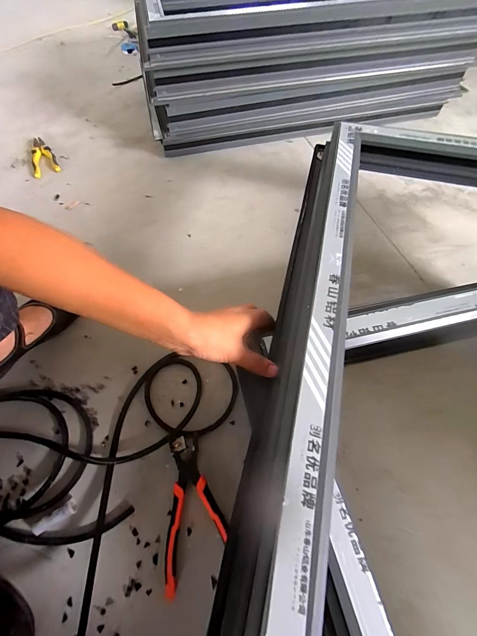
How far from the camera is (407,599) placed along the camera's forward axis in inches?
17.39

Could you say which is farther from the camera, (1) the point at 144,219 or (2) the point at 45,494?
(1) the point at 144,219

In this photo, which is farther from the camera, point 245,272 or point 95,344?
point 245,272

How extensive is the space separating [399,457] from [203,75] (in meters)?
0.85

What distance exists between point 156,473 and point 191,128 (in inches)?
30.57

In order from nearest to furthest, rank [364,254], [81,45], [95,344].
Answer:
[95,344] < [364,254] < [81,45]

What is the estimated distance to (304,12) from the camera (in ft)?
1.91

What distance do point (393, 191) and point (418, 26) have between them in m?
0.38

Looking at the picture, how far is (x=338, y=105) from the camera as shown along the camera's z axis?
778 mm

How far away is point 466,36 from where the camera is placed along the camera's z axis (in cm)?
69.0

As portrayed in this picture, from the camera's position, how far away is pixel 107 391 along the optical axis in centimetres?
52.9

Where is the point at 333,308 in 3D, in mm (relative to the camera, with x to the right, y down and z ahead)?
(101, -19, 338)

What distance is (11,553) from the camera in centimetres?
44.0

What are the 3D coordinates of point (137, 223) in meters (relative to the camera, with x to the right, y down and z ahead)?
(-0.246, -0.240, 0.690)

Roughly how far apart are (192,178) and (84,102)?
0.62 metres

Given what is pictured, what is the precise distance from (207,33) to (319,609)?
2.918 ft

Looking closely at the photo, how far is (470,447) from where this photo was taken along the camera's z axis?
49.9cm

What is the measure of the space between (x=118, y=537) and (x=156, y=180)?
74.7 centimetres

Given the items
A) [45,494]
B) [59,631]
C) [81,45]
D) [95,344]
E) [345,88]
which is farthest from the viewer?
[81,45]

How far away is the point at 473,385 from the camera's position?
0.54m

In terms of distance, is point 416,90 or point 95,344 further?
point 416,90

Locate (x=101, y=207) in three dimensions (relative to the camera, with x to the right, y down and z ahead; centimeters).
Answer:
(-35.4, -29.7, 72.0)

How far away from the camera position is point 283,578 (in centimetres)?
24.6
